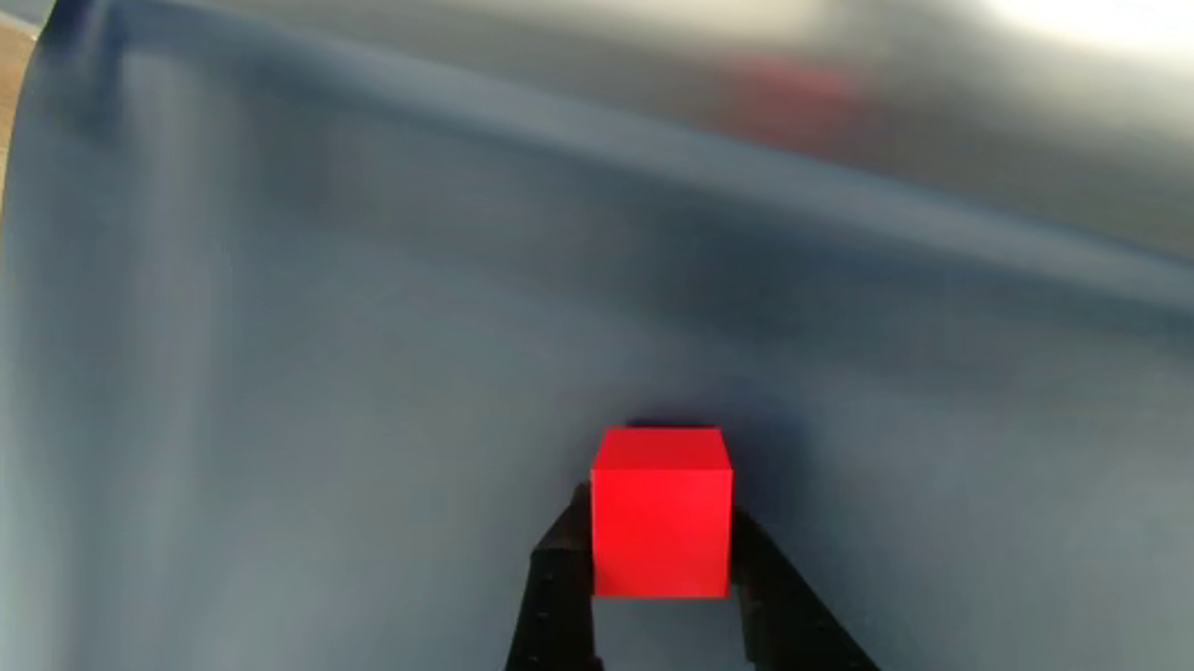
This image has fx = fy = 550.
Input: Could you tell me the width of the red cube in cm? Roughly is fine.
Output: 3
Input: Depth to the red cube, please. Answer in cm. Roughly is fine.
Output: 11
